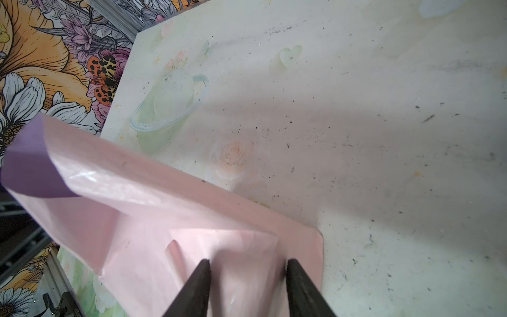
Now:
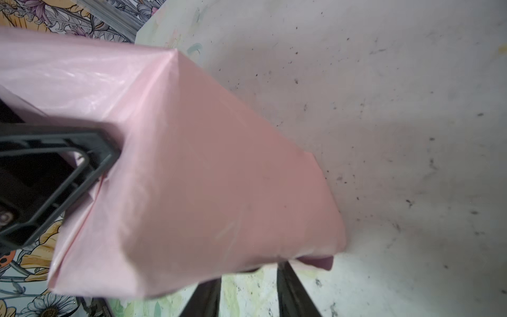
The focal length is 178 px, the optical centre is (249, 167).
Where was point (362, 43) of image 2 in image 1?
[338, 135]
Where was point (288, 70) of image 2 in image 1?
[283, 133]
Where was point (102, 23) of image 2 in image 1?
[101, 17]
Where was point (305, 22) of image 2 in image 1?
[300, 99]
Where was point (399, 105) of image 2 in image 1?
[356, 190]
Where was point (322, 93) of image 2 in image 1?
[306, 162]
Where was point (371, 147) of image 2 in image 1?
[335, 215]
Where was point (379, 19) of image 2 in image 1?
[351, 121]
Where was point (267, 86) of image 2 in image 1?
[264, 140]
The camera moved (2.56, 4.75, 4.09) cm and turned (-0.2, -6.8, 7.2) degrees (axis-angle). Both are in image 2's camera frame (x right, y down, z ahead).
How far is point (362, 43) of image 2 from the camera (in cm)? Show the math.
In image 1: (338, 135)
Lens distortion: small, but non-square pixels can throw off triangulation
Depth by eye ≈ 14.8 cm
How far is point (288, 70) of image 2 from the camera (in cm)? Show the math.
In image 1: (283, 133)
Lens distortion: small, but non-square pixels can throw off triangulation
Depth by eye ≈ 19.0 cm
